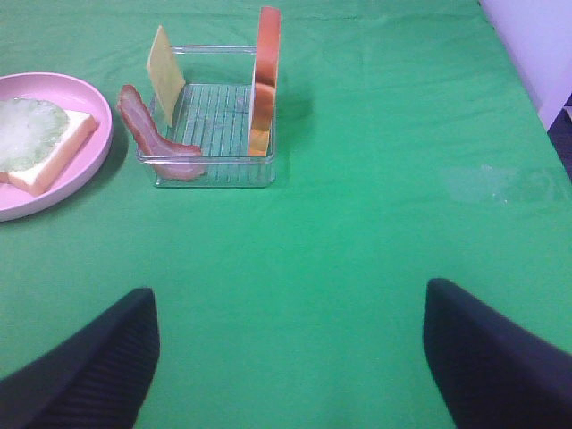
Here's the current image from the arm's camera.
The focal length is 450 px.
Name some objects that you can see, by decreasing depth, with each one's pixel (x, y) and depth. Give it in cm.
- wire dish rack: [211, 113], 53.2 cm
- pink round tray: [68, 92], 52.7 cm

